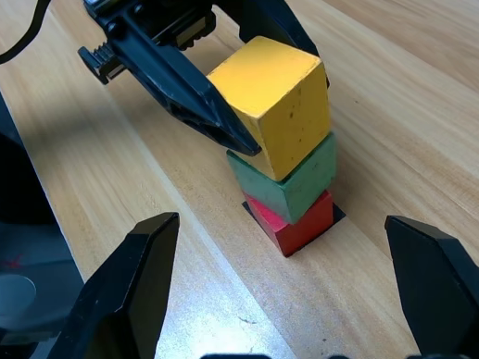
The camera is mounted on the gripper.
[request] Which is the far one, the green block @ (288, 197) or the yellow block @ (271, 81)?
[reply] The green block
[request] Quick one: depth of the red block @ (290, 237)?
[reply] 220 mm
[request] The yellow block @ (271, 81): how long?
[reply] 60 mm
